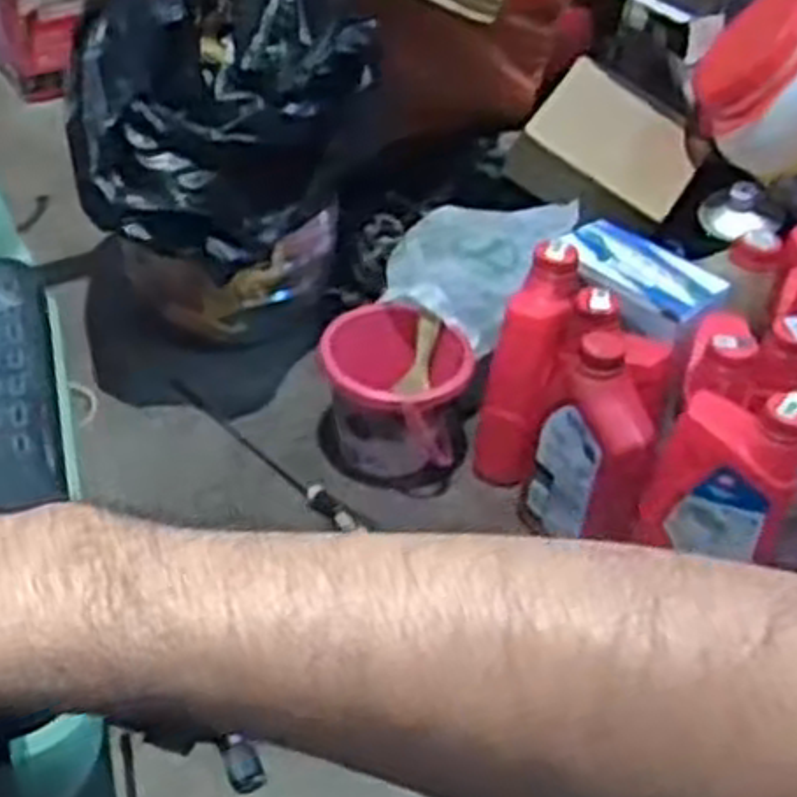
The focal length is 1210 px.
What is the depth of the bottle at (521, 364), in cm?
117.6
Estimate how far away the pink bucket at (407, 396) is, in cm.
123.7
